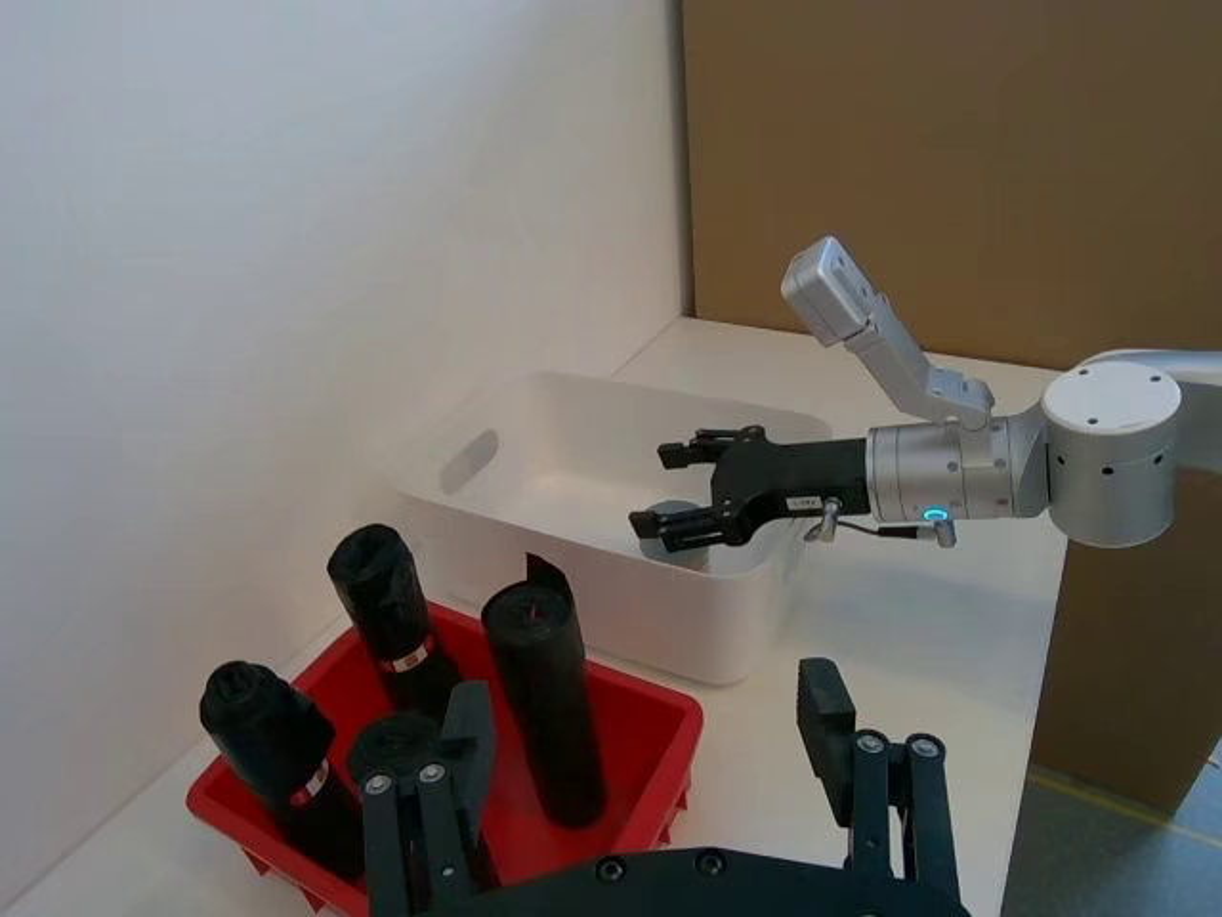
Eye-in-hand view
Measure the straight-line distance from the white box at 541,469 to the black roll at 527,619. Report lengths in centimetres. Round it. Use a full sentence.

The segment joining the white box at 541,469 and the black roll at 527,619 has a length of 36 centimeters.

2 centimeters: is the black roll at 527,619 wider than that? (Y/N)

Y.

